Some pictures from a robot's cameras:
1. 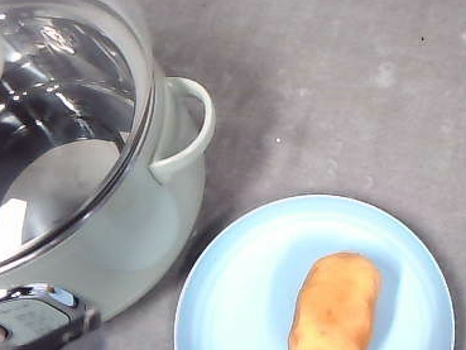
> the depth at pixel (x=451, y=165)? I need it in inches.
The distance between the lens and pixel (x=451, y=165) is 18.0 inches.
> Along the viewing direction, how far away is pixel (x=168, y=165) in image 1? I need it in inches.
Pixel (x=168, y=165) in image 1 sits 14.7 inches from the camera.
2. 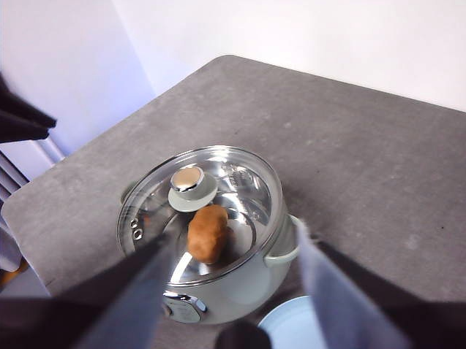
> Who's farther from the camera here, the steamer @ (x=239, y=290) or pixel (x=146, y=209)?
When the steamer @ (x=239, y=290) and pixel (x=146, y=209) are compared by camera distance, the farther is pixel (x=146, y=209).
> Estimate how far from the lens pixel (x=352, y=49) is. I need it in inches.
Pixel (x=352, y=49) has a depth from the camera of 29.9 inches.
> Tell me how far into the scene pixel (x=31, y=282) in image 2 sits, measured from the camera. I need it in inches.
The scene depth at pixel (x=31, y=282) in image 2 is 61.5 inches.
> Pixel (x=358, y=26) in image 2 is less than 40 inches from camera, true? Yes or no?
Yes.
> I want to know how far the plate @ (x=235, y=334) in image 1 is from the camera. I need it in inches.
The plate @ (x=235, y=334) in image 1 lies at roughly 16.6 inches from the camera.
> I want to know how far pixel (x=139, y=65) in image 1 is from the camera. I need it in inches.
The distance between the lens and pixel (x=139, y=65) in image 1 is 16.3 inches.
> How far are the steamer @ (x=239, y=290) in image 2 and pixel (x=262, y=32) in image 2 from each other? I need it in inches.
The segment joining the steamer @ (x=239, y=290) in image 2 and pixel (x=262, y=32) in image 2 has a length of 29.8 inches.
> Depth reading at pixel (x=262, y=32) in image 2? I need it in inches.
Seen from the camera, pixel (x=262, y=32) in image 2 lies at a depth of 36.7 inches.
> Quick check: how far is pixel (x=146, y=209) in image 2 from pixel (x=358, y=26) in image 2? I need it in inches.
Pixel (x=146, y=209) in image 2 and pixel (x=358, y=26) in image 2 are 23.2 inches apart.
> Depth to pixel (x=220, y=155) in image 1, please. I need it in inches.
From where the picture was taken, pixel (x=220, y=155) in image 1 is about 20.2 inches away.
